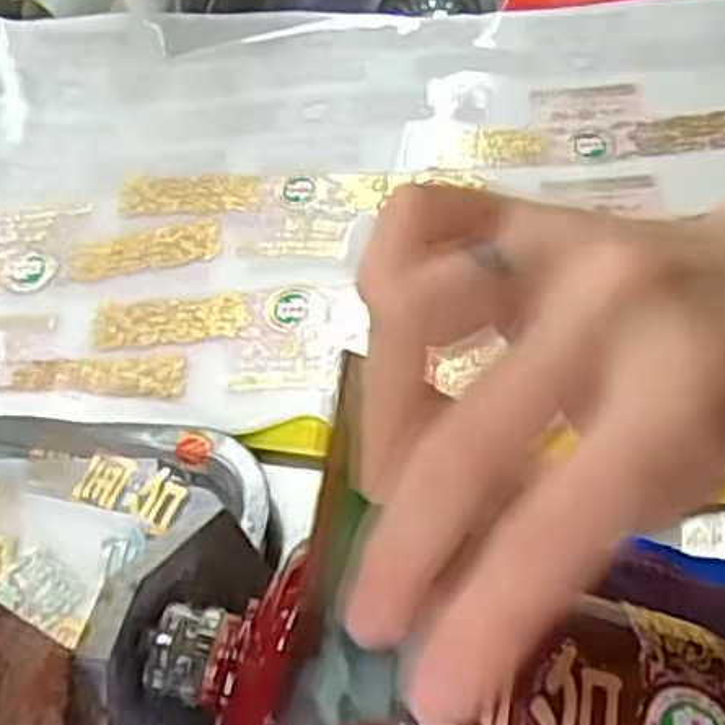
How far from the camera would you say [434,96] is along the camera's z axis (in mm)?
506

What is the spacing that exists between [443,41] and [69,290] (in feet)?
0.842

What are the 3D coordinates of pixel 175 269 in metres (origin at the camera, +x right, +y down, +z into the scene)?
(-0.092, -0.048, 0.468)

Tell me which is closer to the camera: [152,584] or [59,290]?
[152,584]

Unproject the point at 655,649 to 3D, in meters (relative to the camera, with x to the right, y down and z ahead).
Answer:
(0.077, 0.074, 0.242)

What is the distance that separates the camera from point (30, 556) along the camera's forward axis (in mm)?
398

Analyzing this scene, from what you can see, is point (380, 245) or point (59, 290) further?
point (59, 290)

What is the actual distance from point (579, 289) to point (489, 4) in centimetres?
59.5

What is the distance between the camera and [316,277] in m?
0.453

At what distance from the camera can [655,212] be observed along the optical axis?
44.8 cm

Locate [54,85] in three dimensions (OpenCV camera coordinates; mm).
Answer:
(-177, -162, 543)

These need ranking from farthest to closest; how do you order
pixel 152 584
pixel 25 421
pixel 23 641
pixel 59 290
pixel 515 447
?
pixel 59 290
pixel 25 421
pixel 152 584
pixel 23 641
pixel 515 447

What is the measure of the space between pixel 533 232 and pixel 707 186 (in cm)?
29.0

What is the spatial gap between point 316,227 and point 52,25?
226 mm

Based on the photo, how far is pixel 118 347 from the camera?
44.4 centimetres

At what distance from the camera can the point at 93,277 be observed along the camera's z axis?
470mm

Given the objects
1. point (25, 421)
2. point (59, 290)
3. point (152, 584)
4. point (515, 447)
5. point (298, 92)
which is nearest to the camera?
point (515, 447)

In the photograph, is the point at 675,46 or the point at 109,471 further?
the point at 675,46

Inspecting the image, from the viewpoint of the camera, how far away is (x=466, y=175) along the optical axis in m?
0.478

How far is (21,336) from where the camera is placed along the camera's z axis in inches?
17.78

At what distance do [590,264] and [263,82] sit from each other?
384 mm

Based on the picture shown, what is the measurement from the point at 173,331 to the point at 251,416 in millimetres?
64

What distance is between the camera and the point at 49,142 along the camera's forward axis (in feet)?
1.722
